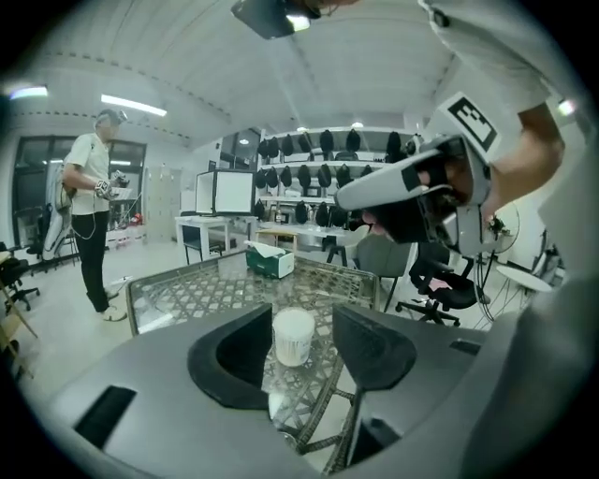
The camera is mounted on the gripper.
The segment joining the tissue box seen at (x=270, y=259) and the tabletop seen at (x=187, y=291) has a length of 0.9 ft.
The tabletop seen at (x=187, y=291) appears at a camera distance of 1.1 ft.
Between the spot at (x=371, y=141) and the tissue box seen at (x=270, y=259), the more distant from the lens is the spot at (x=371, y=141).
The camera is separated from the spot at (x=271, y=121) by 8.0 ft.
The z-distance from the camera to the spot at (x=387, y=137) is 4.2 ft.
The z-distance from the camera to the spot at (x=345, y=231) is 5.5 ft.
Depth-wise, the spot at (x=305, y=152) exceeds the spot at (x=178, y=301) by 4.2 ft.
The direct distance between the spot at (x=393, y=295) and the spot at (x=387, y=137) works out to 6.0 ft.
